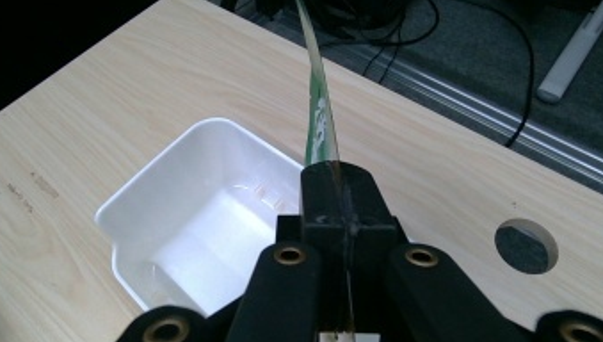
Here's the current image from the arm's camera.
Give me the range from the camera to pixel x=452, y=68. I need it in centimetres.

Estimated at 133.7 centimetres.

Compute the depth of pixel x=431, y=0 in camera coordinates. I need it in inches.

59.8 inches.

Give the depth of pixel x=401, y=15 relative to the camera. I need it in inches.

Its depth is about 57.8 inches.

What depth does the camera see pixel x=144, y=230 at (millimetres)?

Its depth is about 316 millimetres.

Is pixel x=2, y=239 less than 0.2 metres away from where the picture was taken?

no

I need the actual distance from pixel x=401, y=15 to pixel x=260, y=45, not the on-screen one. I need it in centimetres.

Roughly 115.8 centimetres in a straight line.

